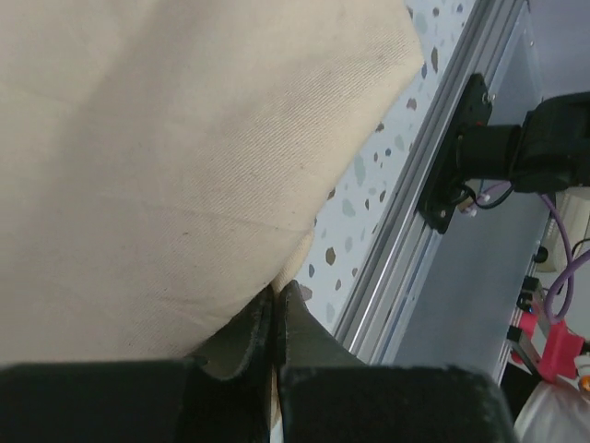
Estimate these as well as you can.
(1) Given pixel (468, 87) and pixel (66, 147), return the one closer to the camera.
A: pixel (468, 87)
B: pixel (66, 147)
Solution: B: pixel (66, 147)
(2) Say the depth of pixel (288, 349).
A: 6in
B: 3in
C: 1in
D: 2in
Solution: B: 3in
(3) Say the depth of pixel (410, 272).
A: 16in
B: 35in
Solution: A: 16in
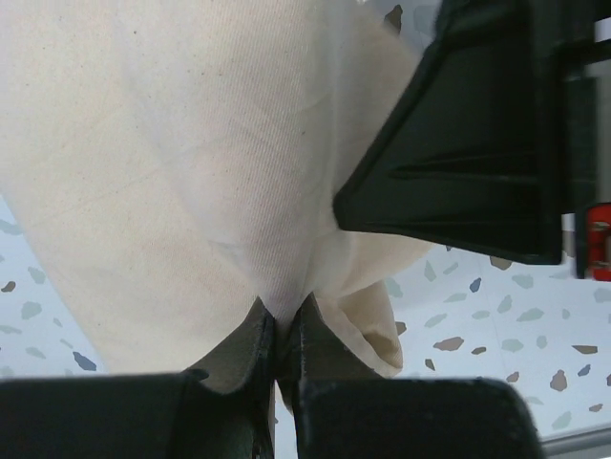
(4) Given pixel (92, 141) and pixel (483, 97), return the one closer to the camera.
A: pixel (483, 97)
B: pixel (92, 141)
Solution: A: pixel (483, 97)
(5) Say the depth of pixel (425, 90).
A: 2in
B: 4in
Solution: B: 4in
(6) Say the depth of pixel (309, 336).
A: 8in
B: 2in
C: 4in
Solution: C: 4in
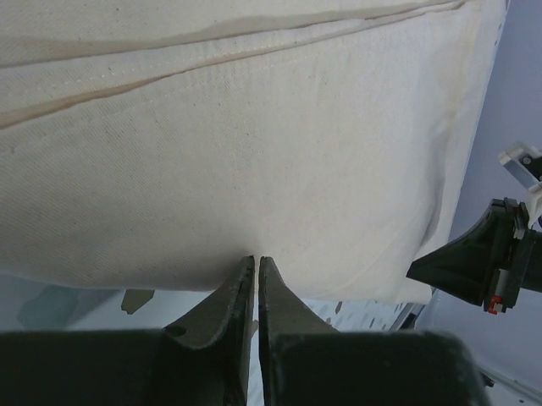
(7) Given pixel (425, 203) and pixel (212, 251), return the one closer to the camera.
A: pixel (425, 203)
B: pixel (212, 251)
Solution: B: pixel (212, 251)
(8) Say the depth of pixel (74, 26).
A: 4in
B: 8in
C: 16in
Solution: A: 4in
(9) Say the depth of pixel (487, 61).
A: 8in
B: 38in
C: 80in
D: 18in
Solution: D: 18in
